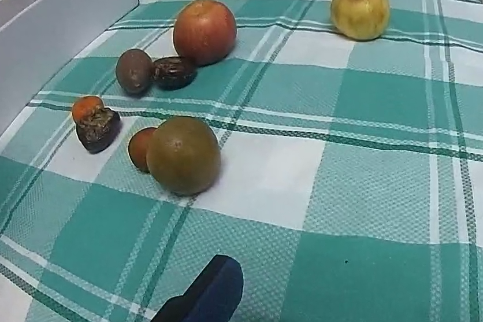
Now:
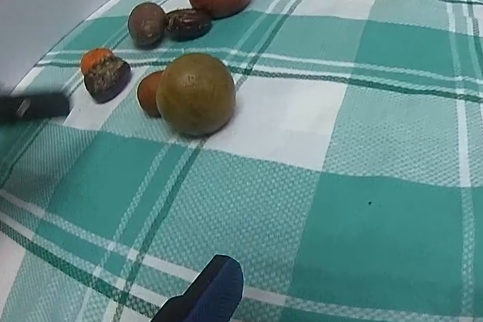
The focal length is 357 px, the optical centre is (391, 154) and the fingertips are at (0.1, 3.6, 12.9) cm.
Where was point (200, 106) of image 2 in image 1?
[187, 170]
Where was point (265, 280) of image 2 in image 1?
out of view
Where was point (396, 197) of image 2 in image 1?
[370, 255]
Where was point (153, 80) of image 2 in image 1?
[143, 138]
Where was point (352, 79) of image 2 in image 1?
[330, 135]
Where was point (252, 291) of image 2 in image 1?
out of view
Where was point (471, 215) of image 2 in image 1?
[439, 272]
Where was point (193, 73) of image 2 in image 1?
[179, 139]
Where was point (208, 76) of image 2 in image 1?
[194, 142]
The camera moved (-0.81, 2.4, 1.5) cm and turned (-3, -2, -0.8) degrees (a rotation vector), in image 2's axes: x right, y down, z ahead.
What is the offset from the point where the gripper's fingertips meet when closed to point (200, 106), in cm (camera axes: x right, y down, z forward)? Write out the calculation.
Same point in image 1: (187, 170)
Lens distortion: too large to triangulate
Depth by eye: about 17.4 cm
Right of the camera: about -10.4 cm
Down from the camera: about -2.6 cm
Offset = (right, down, depth) - fingertips = (-10.4, -2.6, 17.4) - (0.1, 3.6, 12.9) = (-10.5, -6.2, 4.5) cm
Is that point where the fingertips would close? no
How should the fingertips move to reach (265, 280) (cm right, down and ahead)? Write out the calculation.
Same point in image 1: out of view, so can't triangulate
Depth by eye: about 14.1 cm
Right of the camera: about -5.5 cm
Down from the camera: about 5.5 cm
Offset = (right, down, depth) - fingertips = (-5.5, 5.5, 14.1) - (0.1, 3.6, 12.9) = (-5.6, 1.9, 1.2) cm
Is that point where the fingertips would close? no
